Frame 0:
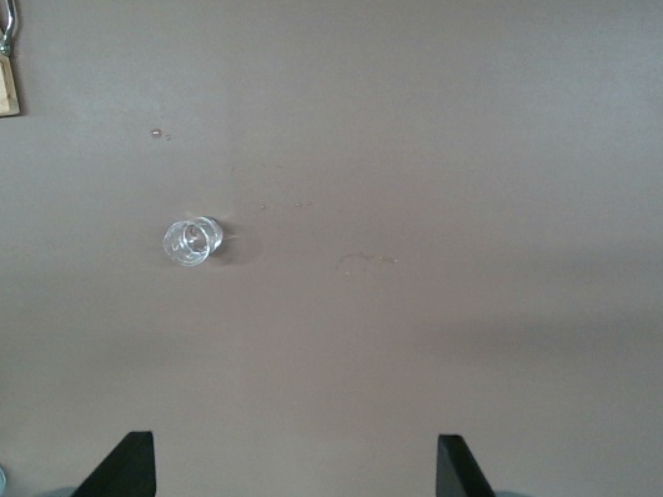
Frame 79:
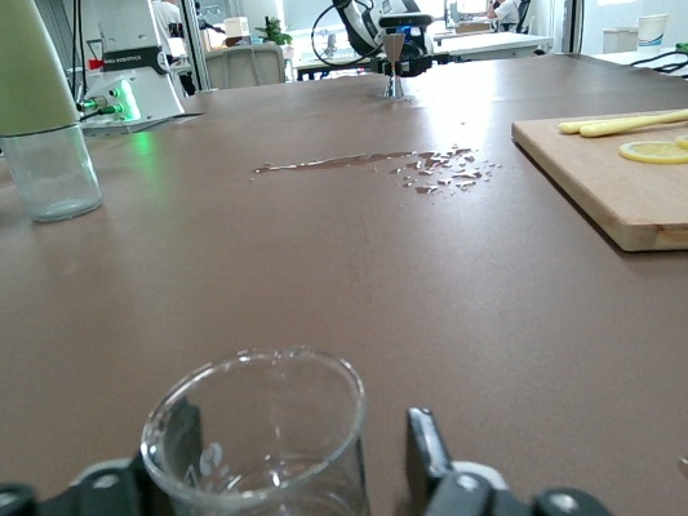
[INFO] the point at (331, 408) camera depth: 14.7 cm
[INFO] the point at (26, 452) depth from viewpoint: 19.1 cm
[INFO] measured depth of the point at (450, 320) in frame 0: 57.3 cm
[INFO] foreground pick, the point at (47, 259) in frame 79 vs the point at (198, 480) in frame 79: The point at (198, 480) in frame 79
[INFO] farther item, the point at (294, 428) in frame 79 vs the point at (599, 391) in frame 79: The point at (599, 391) in frame 79
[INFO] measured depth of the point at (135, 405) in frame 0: 61.4 cm
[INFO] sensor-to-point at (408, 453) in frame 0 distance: 60.8 cm
